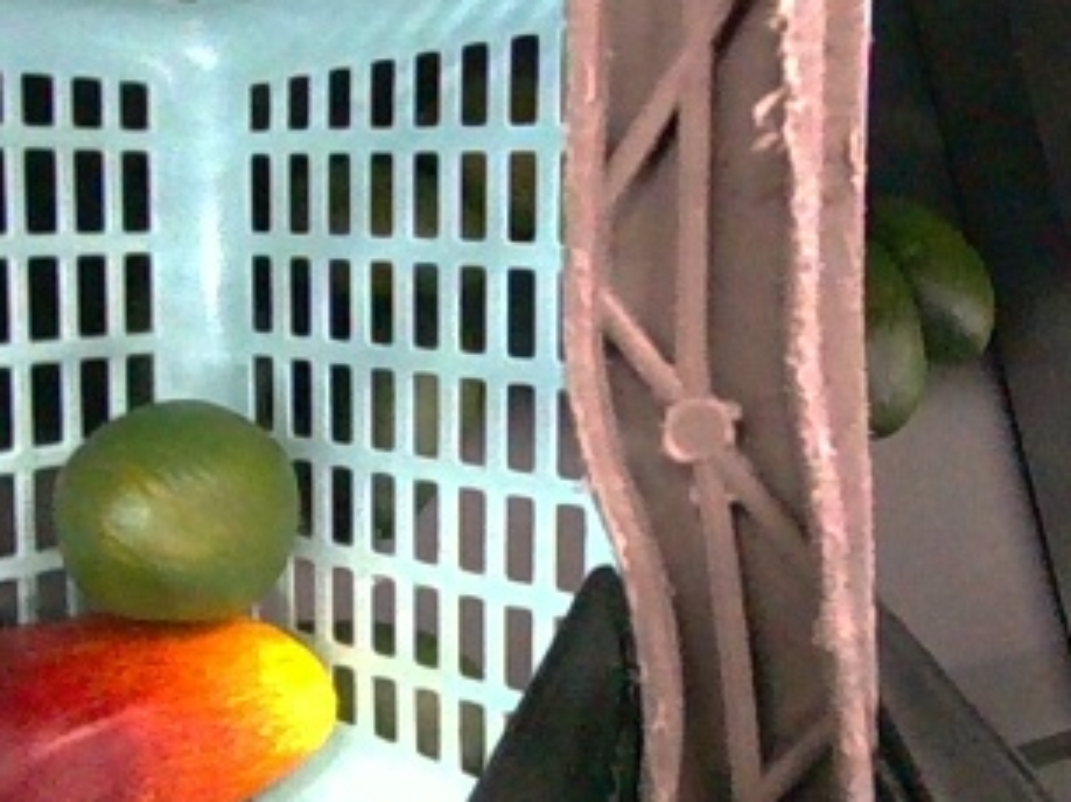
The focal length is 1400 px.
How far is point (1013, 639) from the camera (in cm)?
68.4
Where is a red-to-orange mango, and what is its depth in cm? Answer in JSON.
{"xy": [75, 744], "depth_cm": 30.9}
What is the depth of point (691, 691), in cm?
7.4
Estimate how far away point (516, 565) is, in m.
0.32
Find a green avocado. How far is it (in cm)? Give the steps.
Location: (183, 509)
Endpoints: (54, 511), (299, 511)
Size in the image = 299 - 54 = 245 px
Actual size ~ 5.8 cm
Distance from the camera = focal length * actual size / size in the image = 1400 * 5.8 / 245 = 33.1 cm
